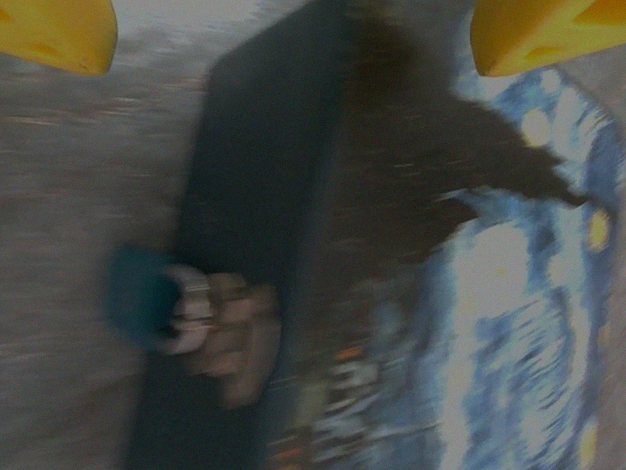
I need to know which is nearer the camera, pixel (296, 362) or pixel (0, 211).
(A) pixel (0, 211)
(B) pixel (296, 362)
B

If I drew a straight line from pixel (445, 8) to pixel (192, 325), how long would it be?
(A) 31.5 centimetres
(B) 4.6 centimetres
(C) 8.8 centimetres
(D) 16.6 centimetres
C

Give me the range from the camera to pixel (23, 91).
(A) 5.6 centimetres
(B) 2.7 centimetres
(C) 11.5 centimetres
C

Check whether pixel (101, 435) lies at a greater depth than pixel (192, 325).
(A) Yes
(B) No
A

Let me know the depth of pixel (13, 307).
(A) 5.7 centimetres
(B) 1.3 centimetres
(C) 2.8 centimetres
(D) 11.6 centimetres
D

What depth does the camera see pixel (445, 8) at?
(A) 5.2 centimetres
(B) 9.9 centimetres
B

